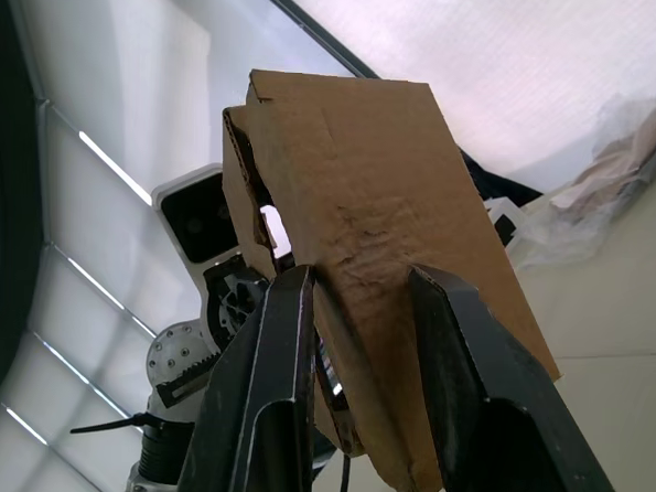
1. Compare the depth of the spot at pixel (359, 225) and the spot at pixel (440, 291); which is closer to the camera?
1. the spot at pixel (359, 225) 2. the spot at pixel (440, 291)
2
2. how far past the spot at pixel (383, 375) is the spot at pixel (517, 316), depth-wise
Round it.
2 centimeters.
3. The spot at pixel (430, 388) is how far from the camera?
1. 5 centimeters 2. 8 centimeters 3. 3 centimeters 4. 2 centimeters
2
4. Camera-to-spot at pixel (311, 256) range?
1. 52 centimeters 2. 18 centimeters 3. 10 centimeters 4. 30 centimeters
3
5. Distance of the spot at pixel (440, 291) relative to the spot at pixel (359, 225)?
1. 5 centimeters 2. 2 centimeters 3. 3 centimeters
3
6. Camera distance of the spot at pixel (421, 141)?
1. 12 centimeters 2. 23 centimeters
1
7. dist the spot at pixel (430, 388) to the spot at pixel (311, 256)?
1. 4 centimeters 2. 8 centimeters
1
